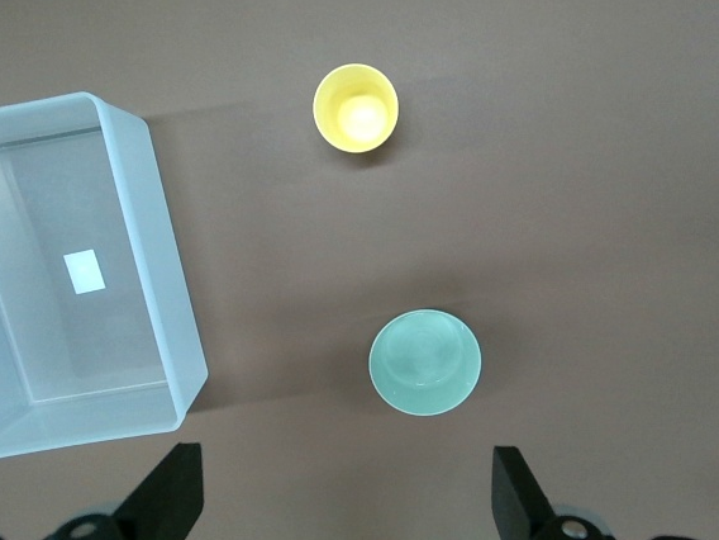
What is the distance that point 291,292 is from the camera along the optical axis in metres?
0.561

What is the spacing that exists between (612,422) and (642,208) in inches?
10.07

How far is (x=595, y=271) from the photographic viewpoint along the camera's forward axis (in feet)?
1.767

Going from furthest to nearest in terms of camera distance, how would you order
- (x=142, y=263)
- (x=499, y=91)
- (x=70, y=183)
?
1. (x=70, y=183)
2. (x=499, y=91)
3. (x=142, y=263)

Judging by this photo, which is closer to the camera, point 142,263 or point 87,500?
point 142,263

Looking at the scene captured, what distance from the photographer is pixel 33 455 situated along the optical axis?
2.027 ft

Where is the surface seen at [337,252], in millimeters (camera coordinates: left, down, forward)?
(24, -19, 549)

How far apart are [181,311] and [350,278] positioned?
0.608 ft

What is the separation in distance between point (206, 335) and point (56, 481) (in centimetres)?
27.8

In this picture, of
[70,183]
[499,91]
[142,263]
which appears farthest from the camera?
[70,183]

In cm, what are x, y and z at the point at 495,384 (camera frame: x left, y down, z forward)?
(-16.0, 13.5, 57.1)

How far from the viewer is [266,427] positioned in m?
0.595

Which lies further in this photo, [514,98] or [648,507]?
[648,507]

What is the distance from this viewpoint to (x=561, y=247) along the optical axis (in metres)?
0.535

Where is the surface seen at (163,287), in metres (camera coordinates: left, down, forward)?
(0.197, 0.017, 0.503)

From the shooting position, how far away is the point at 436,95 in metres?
0.511

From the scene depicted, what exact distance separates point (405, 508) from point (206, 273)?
1.235 ft

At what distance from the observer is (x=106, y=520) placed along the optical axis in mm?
110

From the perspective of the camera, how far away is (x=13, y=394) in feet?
1.919

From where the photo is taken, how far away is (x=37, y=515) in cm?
63.4

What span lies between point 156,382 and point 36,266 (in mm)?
187

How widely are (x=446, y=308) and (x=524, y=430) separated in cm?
18.1
